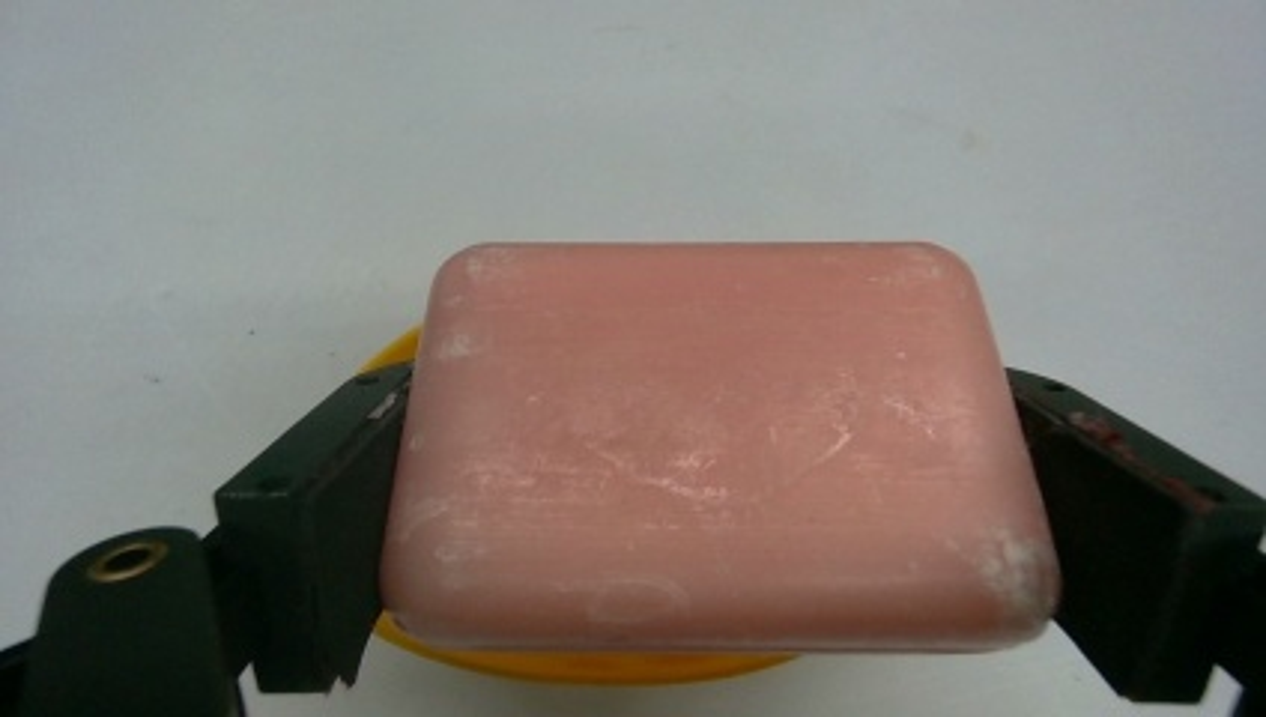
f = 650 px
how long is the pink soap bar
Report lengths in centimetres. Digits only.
7.1
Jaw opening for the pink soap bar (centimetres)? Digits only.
4.8
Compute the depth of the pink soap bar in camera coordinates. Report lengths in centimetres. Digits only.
7.1
